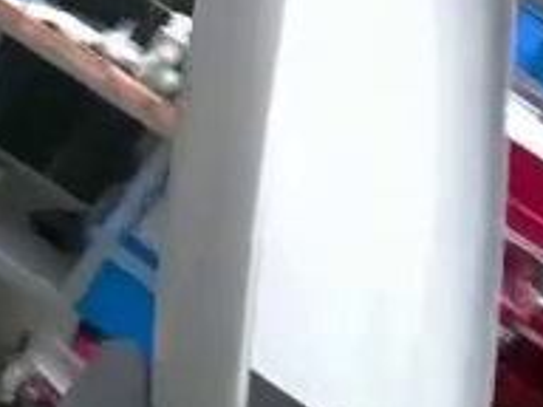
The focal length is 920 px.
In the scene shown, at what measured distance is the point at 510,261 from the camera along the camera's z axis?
3615mm

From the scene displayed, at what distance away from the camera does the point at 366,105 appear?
0.157 m

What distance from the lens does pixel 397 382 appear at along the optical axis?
16.3 cm

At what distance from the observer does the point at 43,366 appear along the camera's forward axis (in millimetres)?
2597

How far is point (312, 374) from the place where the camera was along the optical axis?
0.143 metres

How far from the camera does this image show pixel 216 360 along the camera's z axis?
0.259 ft

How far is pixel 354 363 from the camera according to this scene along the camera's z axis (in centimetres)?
15.3

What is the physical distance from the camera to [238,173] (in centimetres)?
8.1

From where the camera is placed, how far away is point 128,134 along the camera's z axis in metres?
3.326
